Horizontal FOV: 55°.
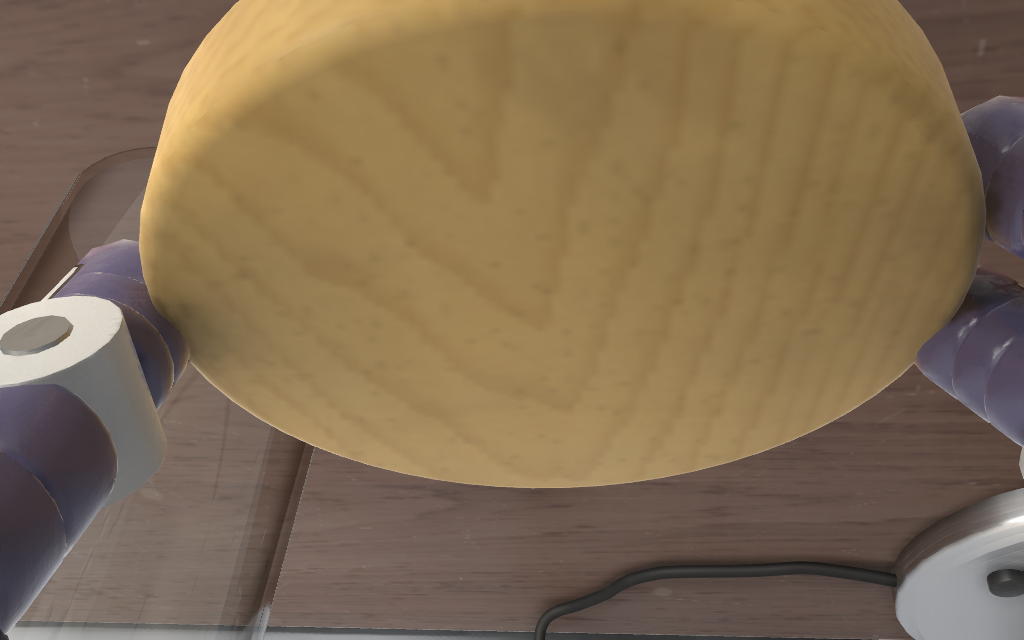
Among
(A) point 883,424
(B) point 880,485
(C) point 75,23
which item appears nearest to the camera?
(C) point 75,23

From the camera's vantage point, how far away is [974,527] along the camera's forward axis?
0.401 meters

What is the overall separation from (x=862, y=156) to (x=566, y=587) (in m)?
0.436

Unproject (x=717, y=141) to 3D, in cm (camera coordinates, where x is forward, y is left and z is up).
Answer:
(9.4, -2.0, 1.7)

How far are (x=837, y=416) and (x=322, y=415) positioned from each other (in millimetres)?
74

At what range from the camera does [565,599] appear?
515 mm

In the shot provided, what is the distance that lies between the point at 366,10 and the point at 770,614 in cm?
48.0

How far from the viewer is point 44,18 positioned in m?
0.268

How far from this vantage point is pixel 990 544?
39.8cm

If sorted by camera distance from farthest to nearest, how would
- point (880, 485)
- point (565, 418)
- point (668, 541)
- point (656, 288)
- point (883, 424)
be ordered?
point (668, 541) > point (880, 485) > point (883, 424) > point (565, 418) > point (656, 288)

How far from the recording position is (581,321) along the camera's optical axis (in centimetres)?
12.0

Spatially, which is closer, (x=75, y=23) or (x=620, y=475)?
(x=620, y=475)

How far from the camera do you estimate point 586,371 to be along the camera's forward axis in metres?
0.130

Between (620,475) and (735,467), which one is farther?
(735,467)

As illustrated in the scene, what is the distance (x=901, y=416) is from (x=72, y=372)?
0.328 metres

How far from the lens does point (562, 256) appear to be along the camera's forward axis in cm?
10.9

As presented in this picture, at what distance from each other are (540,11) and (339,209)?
0.032 m

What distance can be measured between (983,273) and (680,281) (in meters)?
0.043

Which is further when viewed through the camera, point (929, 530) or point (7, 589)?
point (929, 530)

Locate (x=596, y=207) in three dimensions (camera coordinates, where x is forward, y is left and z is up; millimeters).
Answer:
(102, -9, 12)

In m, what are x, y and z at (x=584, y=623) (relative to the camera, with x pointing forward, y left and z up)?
(0.536, -0.040, -0.166)

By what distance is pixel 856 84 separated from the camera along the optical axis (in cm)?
8.8

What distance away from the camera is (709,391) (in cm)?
13.4
